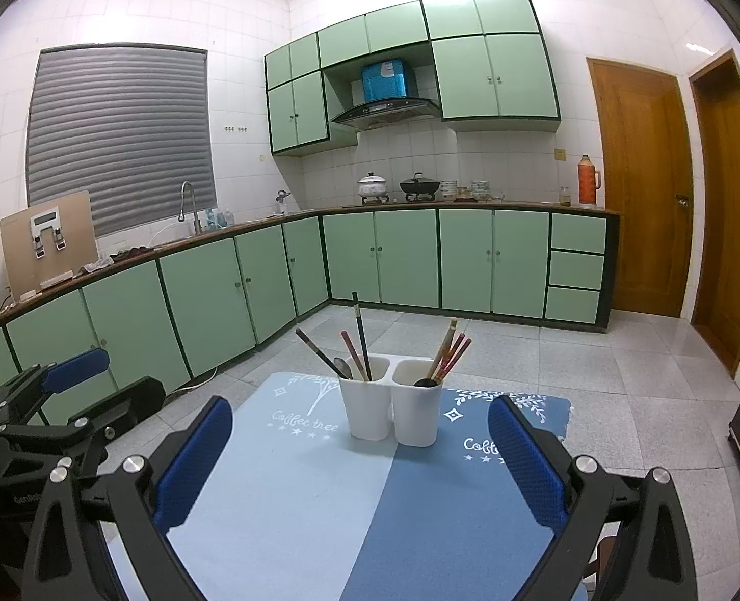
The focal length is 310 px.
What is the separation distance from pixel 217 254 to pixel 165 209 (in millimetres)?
674

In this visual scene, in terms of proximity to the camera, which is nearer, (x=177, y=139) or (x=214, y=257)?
(x=214, y=257)

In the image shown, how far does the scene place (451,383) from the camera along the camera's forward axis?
1.421m

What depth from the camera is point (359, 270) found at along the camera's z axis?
7.811 feet

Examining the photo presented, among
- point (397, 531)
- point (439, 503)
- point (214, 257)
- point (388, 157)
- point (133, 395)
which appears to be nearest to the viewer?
point (133, 395)

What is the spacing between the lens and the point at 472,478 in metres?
0.365

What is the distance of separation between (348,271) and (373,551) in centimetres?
222.2

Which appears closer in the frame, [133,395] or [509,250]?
[133,395]

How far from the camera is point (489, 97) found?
5.160 ft

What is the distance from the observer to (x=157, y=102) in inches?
57.10

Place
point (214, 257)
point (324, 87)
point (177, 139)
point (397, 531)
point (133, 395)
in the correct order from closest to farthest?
point (133, 395)
point (397, 531)
point (214, 257)
point (177, 139)
point (324, 87)

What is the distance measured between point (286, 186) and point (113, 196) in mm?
1635

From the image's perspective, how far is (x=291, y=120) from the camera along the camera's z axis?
89.70 inches

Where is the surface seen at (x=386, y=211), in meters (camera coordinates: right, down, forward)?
(0.116, -0.616, 2.103)

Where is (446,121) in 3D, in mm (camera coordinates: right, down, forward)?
(515, -1197, 1803)

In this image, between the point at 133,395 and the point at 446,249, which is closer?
the point at 133,395

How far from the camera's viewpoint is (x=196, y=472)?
0.077 metres

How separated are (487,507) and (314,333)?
6.046 feet

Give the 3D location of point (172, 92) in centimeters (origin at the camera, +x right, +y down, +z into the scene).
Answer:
(-139.2, -151.3, 152.6)

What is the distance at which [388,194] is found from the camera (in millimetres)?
2558

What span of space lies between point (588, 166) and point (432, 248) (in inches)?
48.22

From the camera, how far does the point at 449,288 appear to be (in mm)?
2085

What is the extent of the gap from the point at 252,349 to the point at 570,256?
2.098 m
